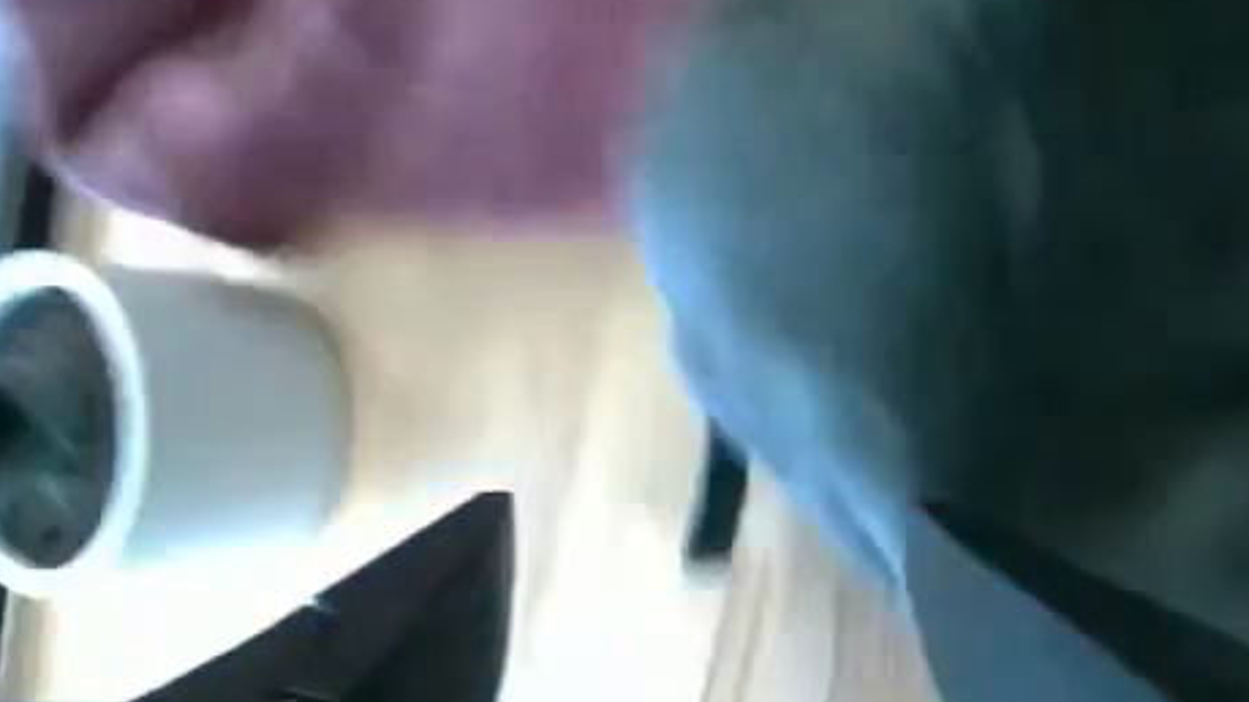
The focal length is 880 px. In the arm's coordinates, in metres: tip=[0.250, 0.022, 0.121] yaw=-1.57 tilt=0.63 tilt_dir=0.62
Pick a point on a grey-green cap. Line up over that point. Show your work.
Grey-green cap: pixel (1136, 221)
Spot straight below the gripper: (889, 534)
Error right in the image: about 0.057 m
Error up in the image: about 0.062 m
Image right, in the arm's axes = (cos(yaw), sin(yaw)) = (cos(-1.57), sin(-1.57)) = (0.001, -1.000)
Image up, in the arm's axes = (-sin(yaw), cos(yaw)) = (1.000, 0.001)
Move = error right * image right + error up * image up = 0.057 * (0.001, -1.000) + 0.062 * (1.000, 0.001) = (0.062, -0.057) m
Goal = tip + move = (0.250, 0.022) + (0.062, -0.057) = (0.312, -0.035) m
Distance to move = sqrt(0.062^2 + (-0.057)^2) = 0.084 m
Lined up before the move (within 0.02 m)? 0.084 >= 0.02, so no
